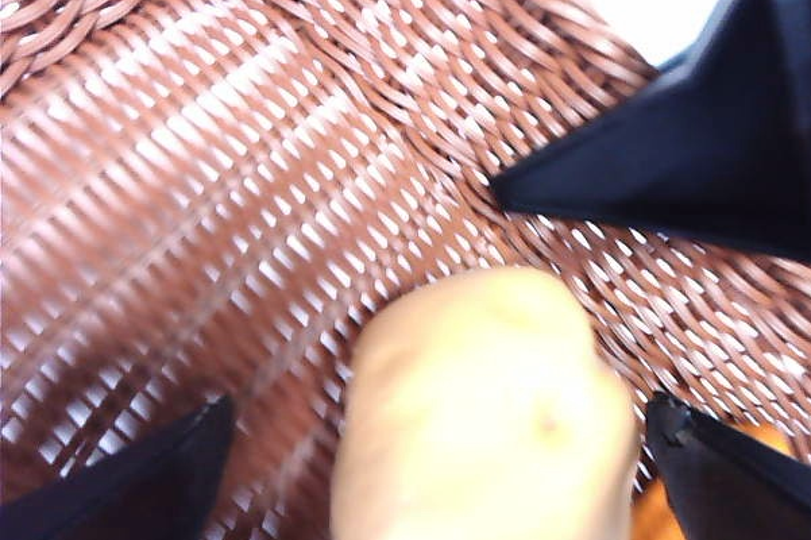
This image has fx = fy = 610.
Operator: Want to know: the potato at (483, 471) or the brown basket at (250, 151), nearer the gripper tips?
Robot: the potato
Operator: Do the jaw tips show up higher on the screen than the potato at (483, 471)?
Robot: yes
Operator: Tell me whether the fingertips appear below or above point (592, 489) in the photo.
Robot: above
